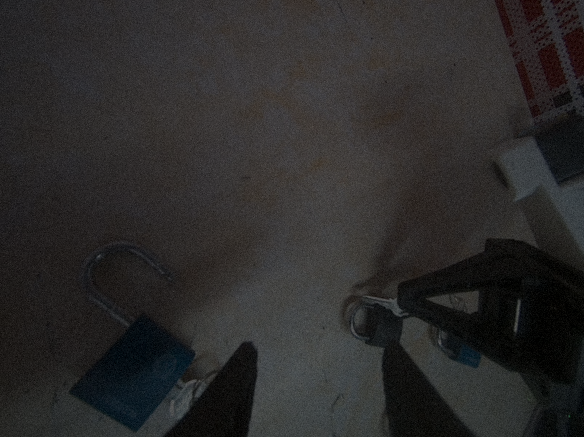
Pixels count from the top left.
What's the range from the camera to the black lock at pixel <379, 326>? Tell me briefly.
Somewhere near 18.5 cm.

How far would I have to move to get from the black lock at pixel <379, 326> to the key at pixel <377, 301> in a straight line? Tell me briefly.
That's roughly 1.7 cm.

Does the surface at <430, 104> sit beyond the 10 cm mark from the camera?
Yes.

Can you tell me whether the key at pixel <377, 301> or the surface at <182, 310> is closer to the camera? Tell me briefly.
It looks like the surface at <182, 310> is nearer.

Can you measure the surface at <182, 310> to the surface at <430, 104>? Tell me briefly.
I'd say 29.7 cm.

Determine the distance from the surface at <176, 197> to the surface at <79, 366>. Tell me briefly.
~8.8 cm

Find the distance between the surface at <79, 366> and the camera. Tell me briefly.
13.2 cm, roughly.

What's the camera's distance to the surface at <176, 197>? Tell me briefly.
15.5 cm or so.

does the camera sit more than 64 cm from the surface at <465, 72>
No.

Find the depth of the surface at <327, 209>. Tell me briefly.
Depth: 19.4 cm.

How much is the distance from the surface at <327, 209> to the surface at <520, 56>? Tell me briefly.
Approximately 51.3 cm.

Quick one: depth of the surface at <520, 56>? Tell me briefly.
Around 40.0 cm.

